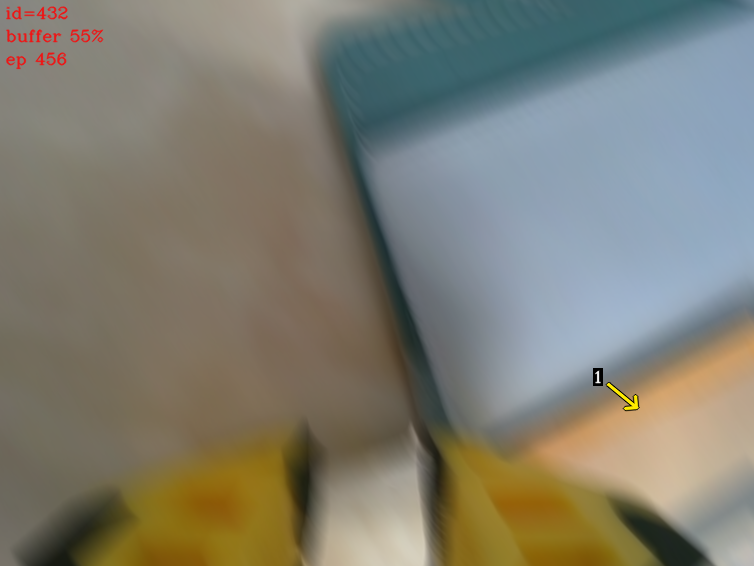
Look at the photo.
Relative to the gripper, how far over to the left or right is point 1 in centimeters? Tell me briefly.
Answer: About 6.0cm right.
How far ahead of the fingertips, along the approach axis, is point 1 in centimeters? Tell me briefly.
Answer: About 1.3cm.
